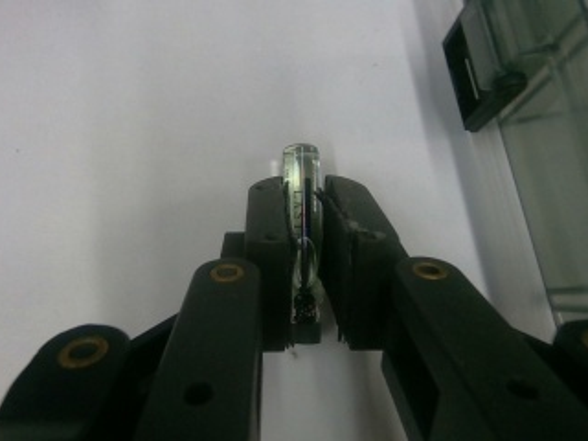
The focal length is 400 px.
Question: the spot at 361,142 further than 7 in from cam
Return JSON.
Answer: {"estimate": false}

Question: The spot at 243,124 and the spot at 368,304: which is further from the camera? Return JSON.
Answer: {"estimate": "spot at 243,124"}

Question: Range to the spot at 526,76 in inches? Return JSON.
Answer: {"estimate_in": 3.3}

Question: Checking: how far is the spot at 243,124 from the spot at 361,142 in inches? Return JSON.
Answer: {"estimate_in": 1.4}

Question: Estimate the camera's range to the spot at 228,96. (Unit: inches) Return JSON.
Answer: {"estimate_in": 4.7}

